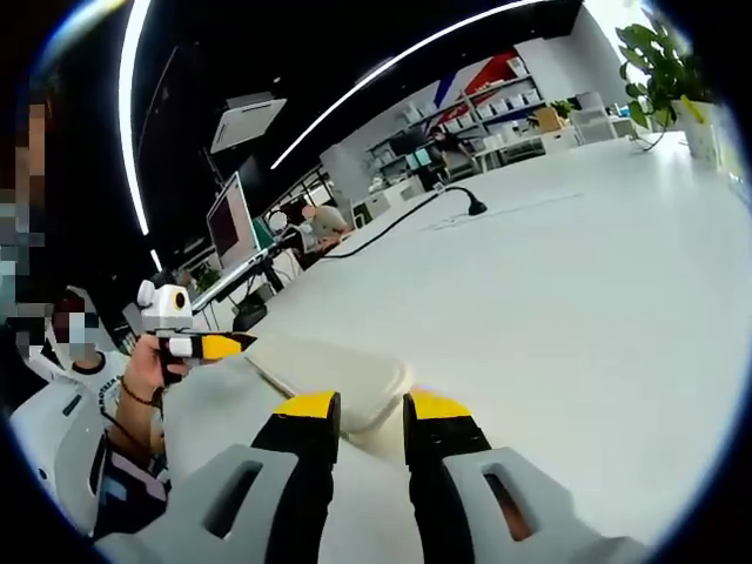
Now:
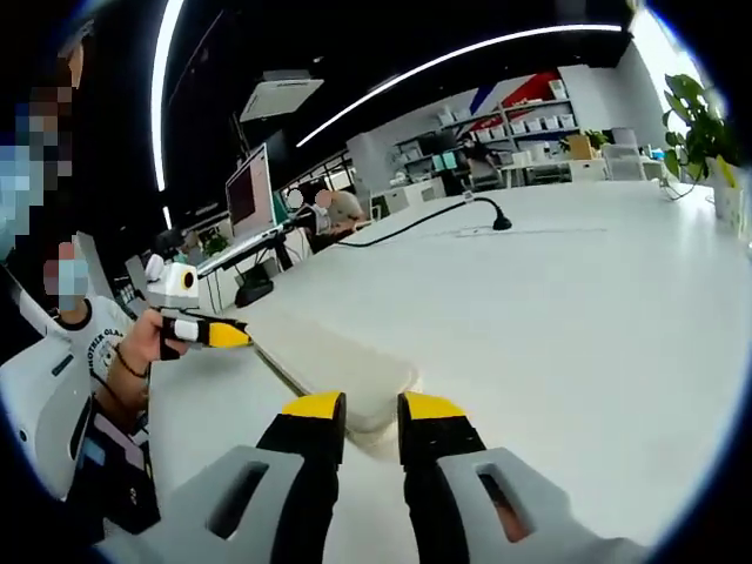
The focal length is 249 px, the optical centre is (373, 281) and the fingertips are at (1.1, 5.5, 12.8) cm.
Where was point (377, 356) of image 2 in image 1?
[374, 360]
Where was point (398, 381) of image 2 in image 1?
[387, 378]
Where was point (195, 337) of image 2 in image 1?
[190, 353]
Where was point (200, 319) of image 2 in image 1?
[193, 335]
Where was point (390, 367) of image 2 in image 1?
[384, 367]
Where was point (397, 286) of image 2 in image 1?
[383, 287]
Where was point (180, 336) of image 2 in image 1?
[176, 354]
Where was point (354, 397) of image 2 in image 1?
[349, 399]
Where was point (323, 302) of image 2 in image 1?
[316, 316]
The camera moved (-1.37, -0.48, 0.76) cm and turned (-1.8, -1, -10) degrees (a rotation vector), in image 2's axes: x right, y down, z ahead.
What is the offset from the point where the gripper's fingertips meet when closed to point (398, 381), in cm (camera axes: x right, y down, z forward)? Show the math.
Match in image 1: (387, 378)
Lens distortion: too large to triangulate
Depth by eye ≈ 14.1 cm
Right of the camera ≈ 1.6 cm
Down from the camera ≈ 6.0 cm
Offset = (right, down, depth) - fingertips = (1.6, 6.0, 14.1) - (1.1, 5.5, 12.8) = (0.5, 0.5, 1.3) cm
Between the fingers? maybe
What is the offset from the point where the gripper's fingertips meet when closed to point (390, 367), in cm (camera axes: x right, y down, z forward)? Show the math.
Match in image 1: (384, 367)
Lens distortion: too large to triangulate
Depth by eye ≈ 15.5 cm
Right of the camera ≈ 1.1 cm
Down from the camera ≈ 5.6 cm
Offset = (right, down, depth) - fingertips = (1.1, 5.6, 15.5) - (1.1, 5.5, 12.8) = (0.0, 0.1, 2.7) cm
Between the fingers? no
